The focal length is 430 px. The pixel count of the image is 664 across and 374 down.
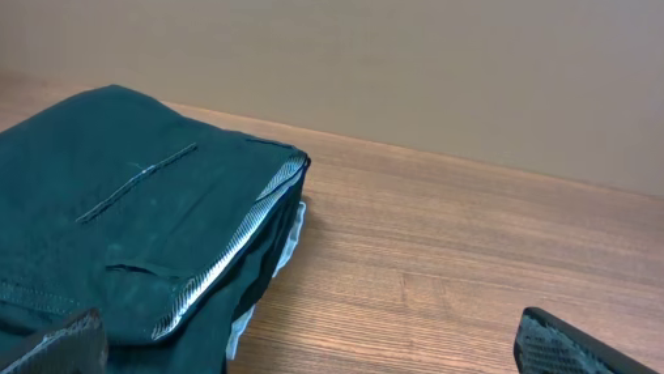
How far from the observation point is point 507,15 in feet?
1.731

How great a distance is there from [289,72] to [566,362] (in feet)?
1.772

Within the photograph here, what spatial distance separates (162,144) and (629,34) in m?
0.566

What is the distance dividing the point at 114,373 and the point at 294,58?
0.457 metres

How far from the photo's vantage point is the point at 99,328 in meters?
0.092

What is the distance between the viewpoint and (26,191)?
27.3 centimetres

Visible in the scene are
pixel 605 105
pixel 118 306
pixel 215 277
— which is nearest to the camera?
pixel 118 306

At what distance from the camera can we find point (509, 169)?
0.634 m

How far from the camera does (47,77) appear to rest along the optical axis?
1.939 feet

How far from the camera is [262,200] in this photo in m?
0.311

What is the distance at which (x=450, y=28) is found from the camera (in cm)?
53.8

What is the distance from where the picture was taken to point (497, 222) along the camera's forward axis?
0.496m

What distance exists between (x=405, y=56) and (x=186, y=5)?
0.293 metres

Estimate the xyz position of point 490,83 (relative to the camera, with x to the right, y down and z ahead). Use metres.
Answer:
(0.212, -0.140, 0.573)

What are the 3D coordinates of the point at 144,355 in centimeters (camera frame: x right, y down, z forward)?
(-8.9, 8.0, 19.8)

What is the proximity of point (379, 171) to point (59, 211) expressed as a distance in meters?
0.367

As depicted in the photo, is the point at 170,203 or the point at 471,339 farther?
the point at 471,339

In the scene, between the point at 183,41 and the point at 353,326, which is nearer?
the point at 353,326

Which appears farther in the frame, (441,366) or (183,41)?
(183,41)

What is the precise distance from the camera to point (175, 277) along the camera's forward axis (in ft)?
0.747

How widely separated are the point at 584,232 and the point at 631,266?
0.060 metres

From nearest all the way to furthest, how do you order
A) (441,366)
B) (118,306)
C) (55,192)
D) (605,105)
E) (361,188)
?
(118,306), (55,192), (441,366), (361,188), (605,105)

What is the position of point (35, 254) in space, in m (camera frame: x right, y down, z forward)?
(-0.168, 0.038, 0.233)
